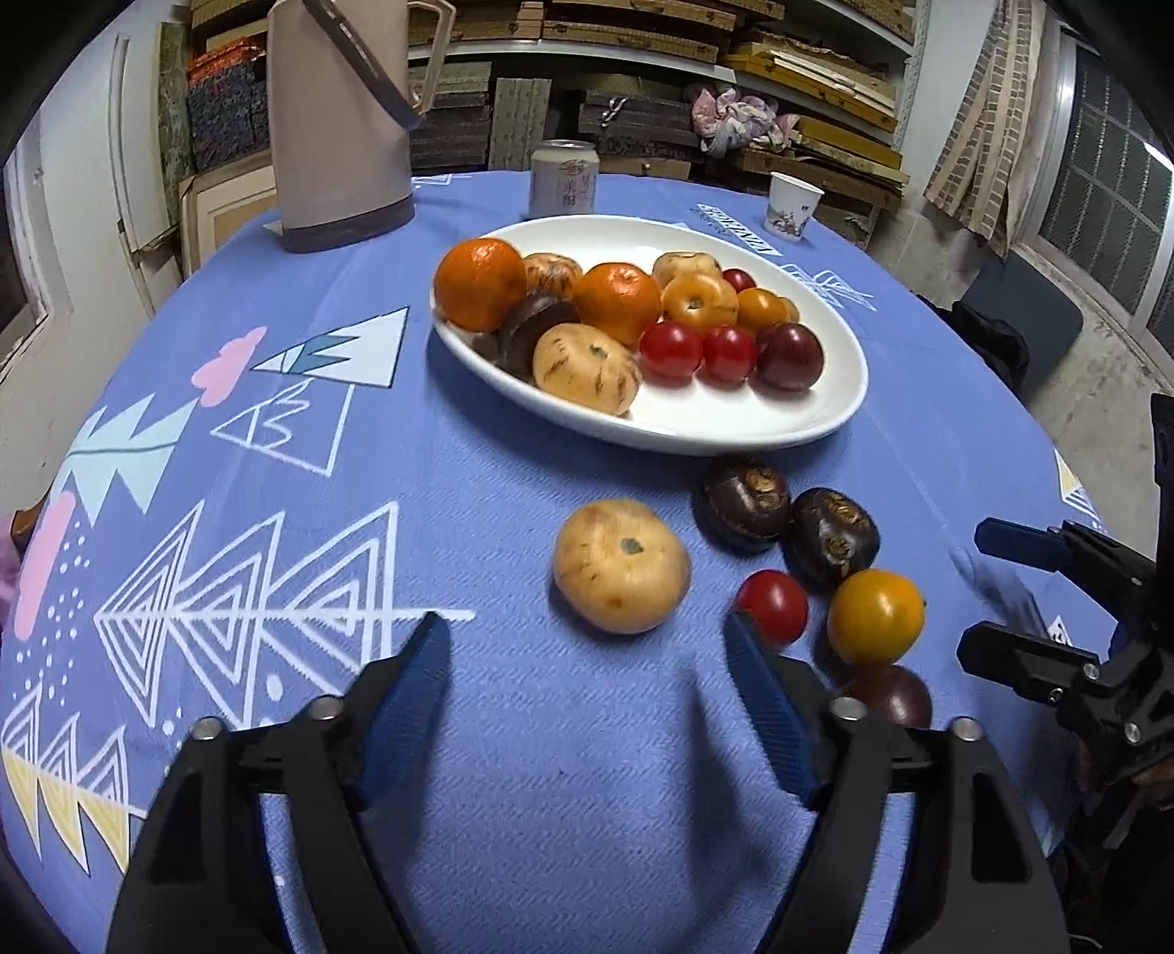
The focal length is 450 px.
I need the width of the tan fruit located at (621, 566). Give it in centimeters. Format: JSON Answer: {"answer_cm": 4.4}
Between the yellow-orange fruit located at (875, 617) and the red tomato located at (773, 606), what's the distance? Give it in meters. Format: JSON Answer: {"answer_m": 0.037}
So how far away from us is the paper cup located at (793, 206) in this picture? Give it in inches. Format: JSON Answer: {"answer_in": 17.3}
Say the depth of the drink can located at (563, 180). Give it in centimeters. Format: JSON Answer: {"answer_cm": 33.9}
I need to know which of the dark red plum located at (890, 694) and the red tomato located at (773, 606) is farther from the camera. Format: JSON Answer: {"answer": "red tomato"}
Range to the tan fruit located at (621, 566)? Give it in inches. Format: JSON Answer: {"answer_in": 5.1}
